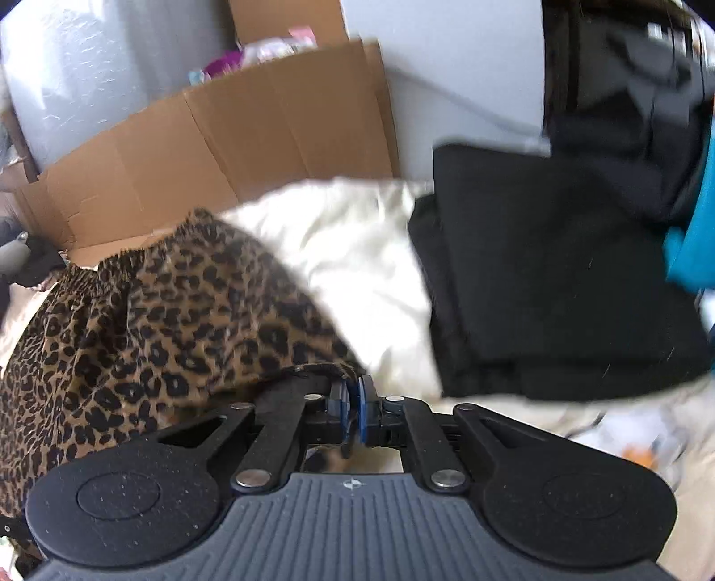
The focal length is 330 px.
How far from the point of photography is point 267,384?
0.22m

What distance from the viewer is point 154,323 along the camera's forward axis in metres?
0.26

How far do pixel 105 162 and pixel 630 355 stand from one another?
0.74 meters

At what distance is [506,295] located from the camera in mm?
208

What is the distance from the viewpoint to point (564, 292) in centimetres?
20.0

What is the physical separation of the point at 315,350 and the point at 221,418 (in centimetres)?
15.0

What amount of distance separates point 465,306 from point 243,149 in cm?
33.5

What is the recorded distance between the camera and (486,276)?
0.723 ft

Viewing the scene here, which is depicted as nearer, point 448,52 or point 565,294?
point 565,294

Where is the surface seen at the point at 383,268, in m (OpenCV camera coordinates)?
(0.023, -0.029, 0.281)

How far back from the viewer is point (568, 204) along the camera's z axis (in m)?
0.25

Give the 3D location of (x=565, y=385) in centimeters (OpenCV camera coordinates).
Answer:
(12.8, 5.0, 17.0)

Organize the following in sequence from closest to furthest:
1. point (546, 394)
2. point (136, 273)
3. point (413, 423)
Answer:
point (413, 423), point (546, 394), point (136, 273)

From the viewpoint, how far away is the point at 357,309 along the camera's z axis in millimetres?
261

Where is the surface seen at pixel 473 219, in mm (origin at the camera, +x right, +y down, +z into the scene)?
(96, -68, 254)

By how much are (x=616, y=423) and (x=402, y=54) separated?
39.0cm

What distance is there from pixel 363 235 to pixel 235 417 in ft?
0.80

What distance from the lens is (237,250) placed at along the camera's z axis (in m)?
0.34

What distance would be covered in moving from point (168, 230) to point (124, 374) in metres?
0.35

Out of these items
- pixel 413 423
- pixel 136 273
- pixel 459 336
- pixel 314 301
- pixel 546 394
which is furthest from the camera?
pixel 136 273

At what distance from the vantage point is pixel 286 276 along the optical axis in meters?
0.30

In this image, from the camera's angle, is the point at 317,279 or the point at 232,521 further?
the point at 317,279

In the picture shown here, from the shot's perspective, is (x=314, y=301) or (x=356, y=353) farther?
(x=314, y=301)
